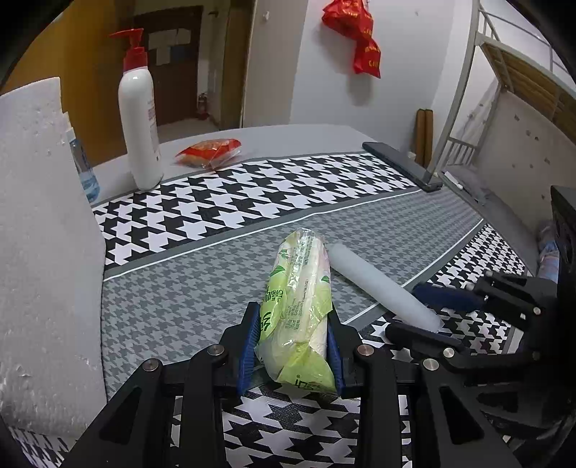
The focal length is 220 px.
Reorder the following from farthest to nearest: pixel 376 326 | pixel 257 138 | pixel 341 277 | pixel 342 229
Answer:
pixel 257 138, pixel 342 229, pixel 341 277, pixel 376 326

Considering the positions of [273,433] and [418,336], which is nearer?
[273,433]

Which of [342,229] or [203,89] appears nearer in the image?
[342,229]

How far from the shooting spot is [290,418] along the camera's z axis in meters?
0.10

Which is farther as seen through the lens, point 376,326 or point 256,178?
point 256,178

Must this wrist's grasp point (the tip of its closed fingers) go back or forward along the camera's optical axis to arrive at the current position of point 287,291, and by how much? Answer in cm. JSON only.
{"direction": "back", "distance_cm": 2.6}

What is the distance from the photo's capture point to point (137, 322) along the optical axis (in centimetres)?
11.9

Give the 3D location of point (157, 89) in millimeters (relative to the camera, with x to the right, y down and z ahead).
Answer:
(-1993, -2434, 2231)

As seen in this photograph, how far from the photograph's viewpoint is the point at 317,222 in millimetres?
207

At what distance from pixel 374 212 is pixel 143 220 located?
24.6 centimetres

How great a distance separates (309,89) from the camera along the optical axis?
1.05m

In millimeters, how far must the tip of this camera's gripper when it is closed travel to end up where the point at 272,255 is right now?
57

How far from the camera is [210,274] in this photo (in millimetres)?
156

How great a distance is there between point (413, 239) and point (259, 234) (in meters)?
0.16

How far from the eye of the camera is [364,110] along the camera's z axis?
131.6cm

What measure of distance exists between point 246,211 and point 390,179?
233 mm

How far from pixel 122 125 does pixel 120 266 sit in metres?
0.15

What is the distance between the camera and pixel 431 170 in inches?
43.24

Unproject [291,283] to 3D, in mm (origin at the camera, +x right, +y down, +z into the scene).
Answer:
(1, 16, 107)

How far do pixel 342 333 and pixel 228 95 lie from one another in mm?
2796

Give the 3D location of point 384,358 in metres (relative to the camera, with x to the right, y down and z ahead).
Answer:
(0.036, 0.041, 0.072)

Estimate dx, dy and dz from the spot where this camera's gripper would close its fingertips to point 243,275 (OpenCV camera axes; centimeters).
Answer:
(-3.4, -1.6, 2.8)

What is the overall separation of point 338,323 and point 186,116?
12.754ft

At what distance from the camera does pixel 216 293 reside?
145mm

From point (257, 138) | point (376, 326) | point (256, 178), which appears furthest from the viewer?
point (257, 138)

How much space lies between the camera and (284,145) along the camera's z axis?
1.107ft

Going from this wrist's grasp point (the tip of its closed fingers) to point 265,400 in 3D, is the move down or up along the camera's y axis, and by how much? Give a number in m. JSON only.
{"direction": "down", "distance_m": 0.048}
